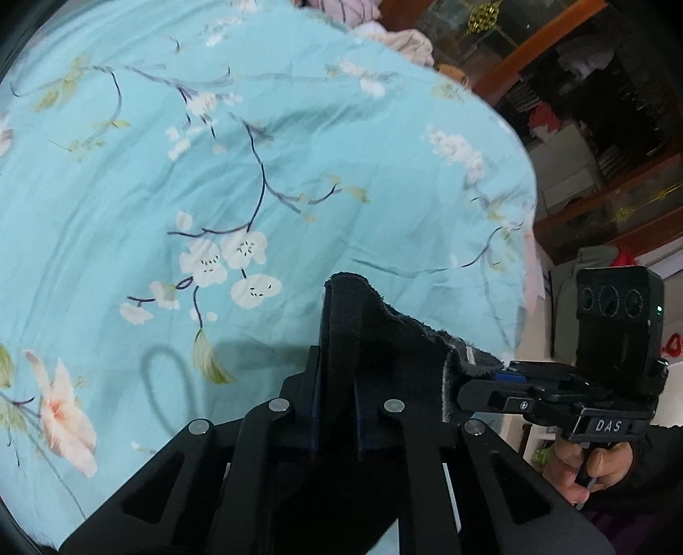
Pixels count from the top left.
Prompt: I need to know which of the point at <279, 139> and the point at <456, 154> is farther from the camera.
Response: The point at <456, 154>

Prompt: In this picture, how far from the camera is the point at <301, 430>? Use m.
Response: 0.07 m

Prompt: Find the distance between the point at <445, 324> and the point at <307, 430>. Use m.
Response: 0.14 m

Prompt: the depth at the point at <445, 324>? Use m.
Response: 0.18 m

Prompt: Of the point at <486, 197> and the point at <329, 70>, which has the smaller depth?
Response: The point at <329, 70>

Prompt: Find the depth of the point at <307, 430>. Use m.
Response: 0.07 m

